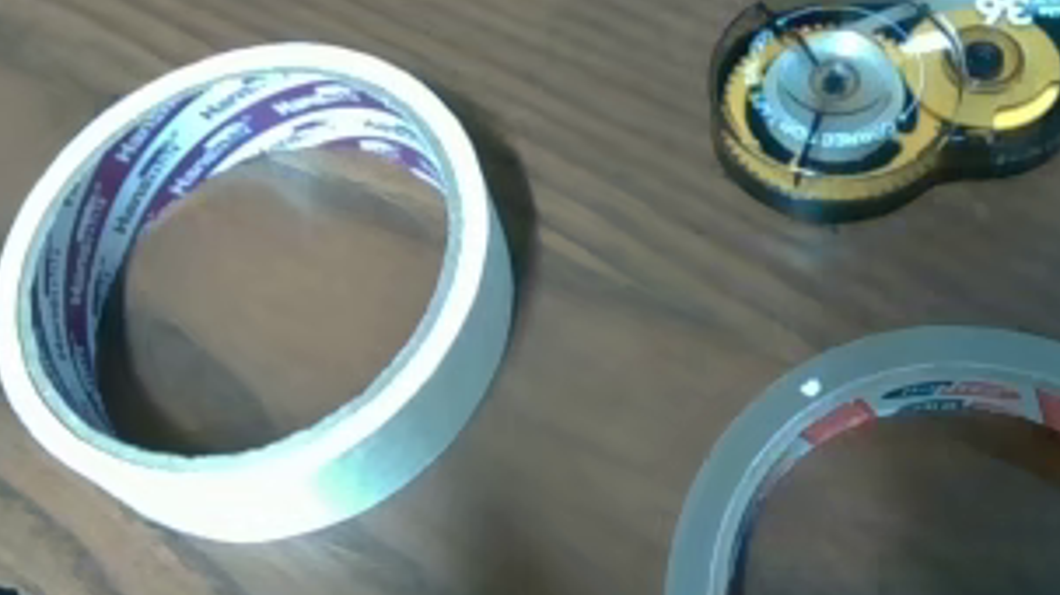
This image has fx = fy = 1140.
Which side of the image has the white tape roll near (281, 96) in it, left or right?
left

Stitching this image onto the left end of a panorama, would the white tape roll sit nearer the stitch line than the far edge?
no

